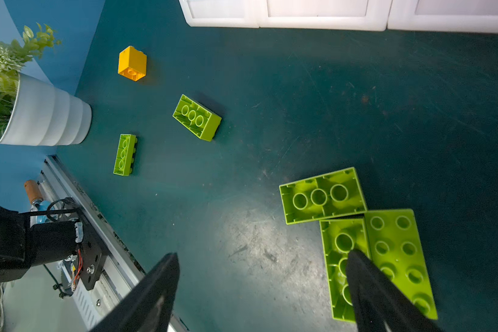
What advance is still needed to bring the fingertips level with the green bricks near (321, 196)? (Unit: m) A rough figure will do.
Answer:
About 0.07 meters
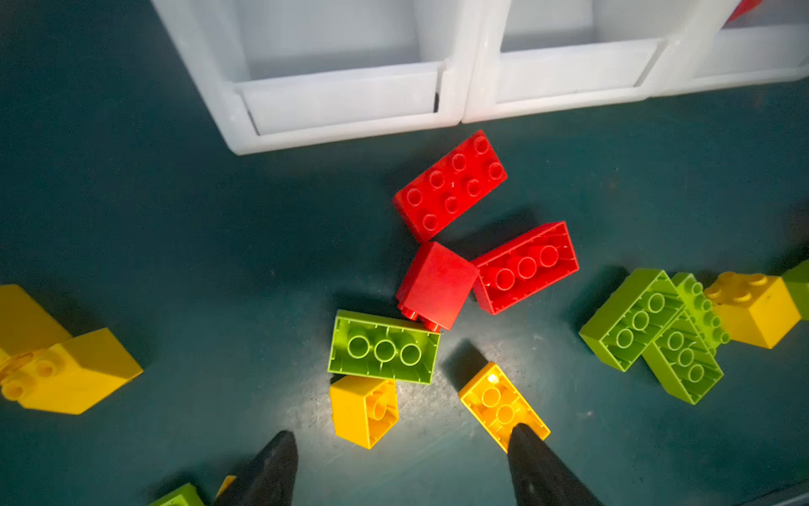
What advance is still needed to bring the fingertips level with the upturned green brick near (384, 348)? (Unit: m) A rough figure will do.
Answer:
About 0.08 meters
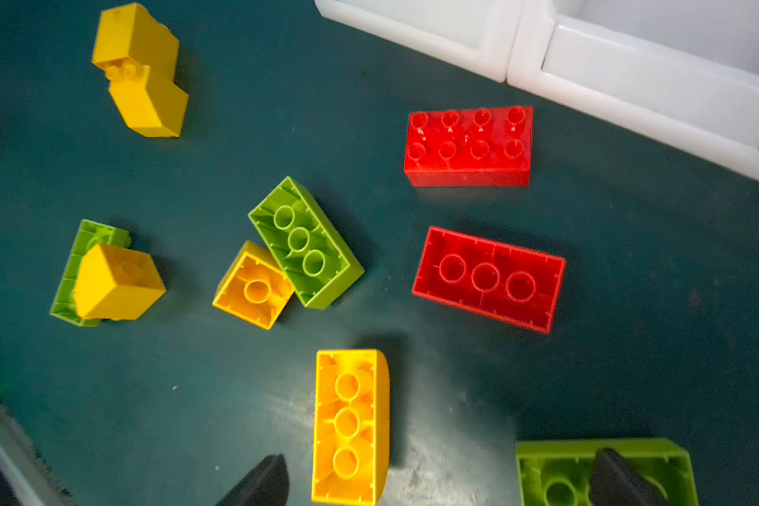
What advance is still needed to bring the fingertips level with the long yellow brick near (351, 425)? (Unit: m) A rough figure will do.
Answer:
About 0.06 meters
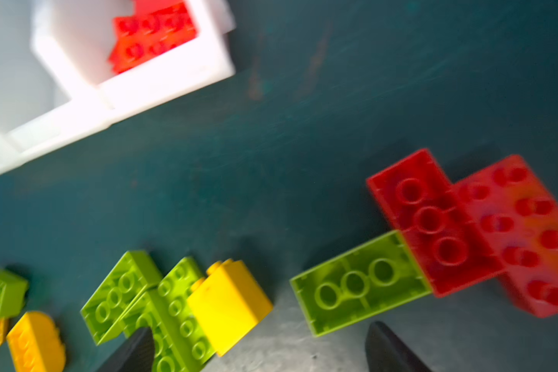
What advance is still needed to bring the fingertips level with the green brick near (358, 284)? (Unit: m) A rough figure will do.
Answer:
About 0.05 meters
